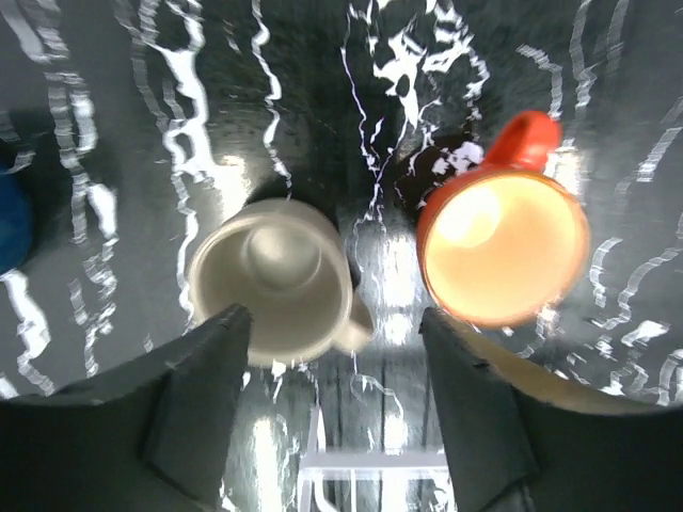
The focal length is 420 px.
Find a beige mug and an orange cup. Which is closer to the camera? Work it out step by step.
Beige mug: pixel (275, 260), depth ≈ 21.9 cm
Orange cup: pixel (504, 235), depth ≈ 17.3 cm
Comparison: 17.3 < 21.9
Closer to the camera: orange cup
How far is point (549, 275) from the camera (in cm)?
16.3
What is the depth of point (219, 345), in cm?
10.8
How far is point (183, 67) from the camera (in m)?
0.18
